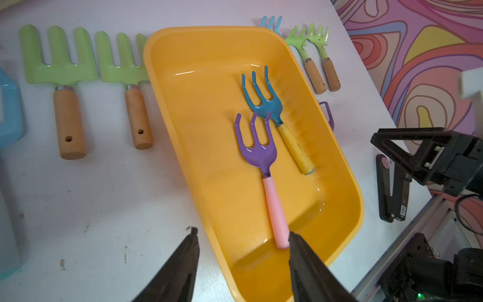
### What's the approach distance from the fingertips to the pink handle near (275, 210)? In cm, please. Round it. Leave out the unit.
14

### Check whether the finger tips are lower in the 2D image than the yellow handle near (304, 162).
Yes.

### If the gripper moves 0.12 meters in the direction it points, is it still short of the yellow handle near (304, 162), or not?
Yes.

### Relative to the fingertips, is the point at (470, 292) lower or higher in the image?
Lower.

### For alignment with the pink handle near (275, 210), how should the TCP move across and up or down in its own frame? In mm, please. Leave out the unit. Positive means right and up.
[+55, -115]

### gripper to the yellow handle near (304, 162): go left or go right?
right

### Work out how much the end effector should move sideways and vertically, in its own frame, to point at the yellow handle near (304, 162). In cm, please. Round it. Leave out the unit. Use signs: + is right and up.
[+12, -8]

